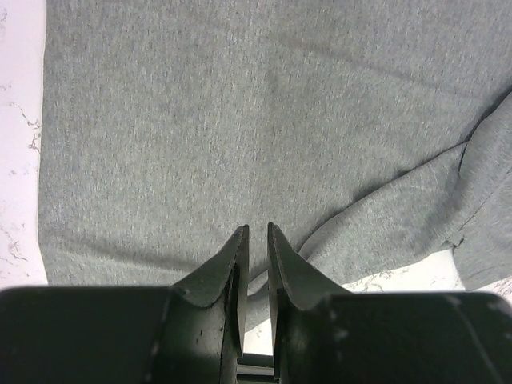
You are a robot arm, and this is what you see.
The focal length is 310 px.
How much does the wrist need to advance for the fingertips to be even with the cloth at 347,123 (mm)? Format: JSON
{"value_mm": 136}
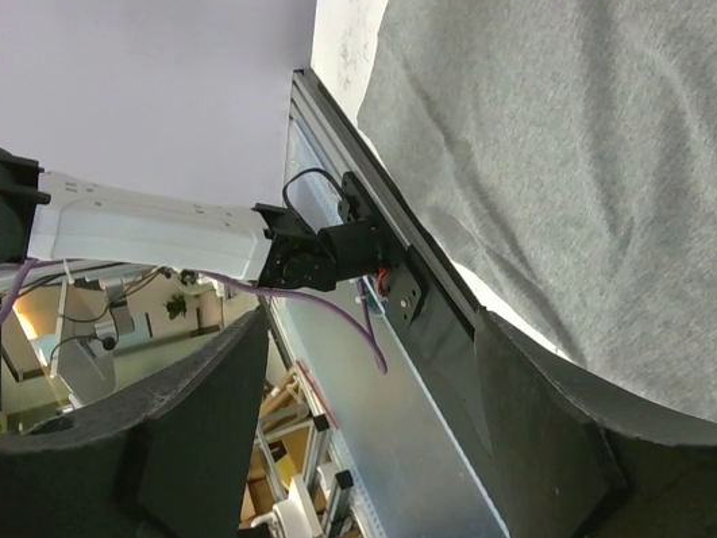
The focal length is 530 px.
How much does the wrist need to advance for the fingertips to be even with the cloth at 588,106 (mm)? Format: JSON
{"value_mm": 188}
